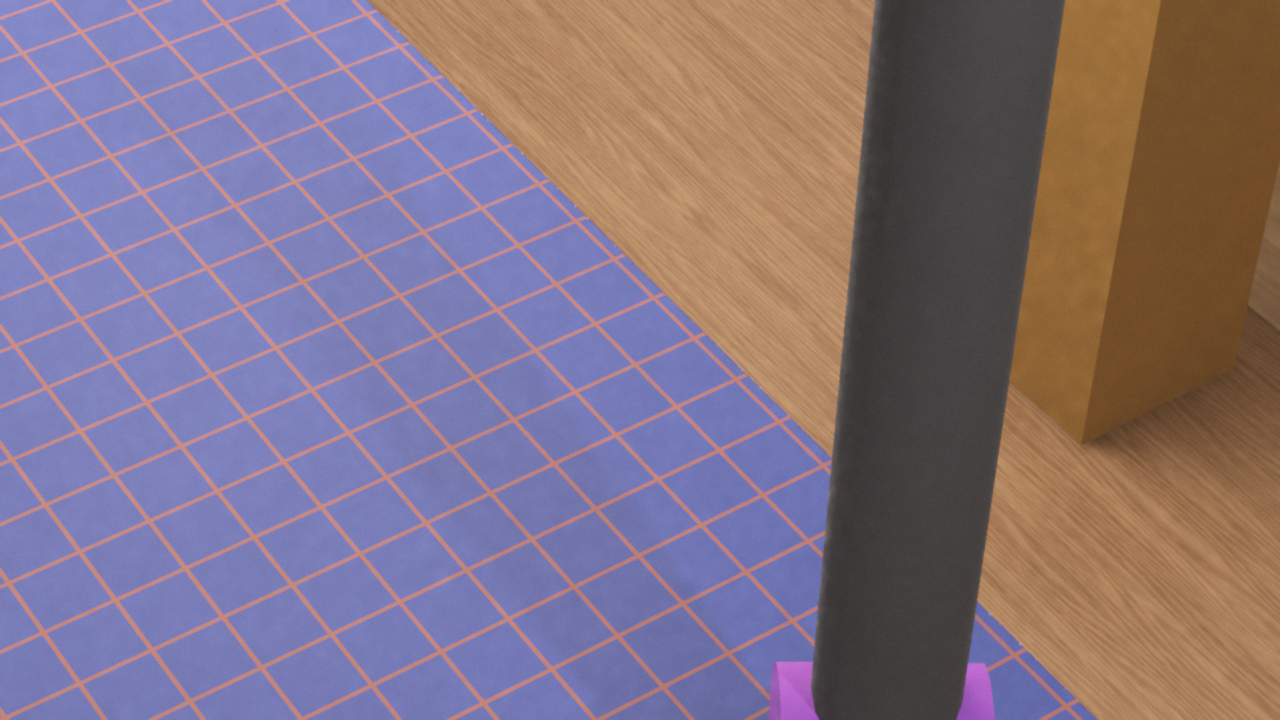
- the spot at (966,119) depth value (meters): 1.022
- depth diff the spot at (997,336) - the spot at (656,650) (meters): -0.412
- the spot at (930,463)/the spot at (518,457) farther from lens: spot at (518,457)
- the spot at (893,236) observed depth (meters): 1.068
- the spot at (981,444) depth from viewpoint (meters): 1.139
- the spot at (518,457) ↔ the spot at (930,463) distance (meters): 0.514
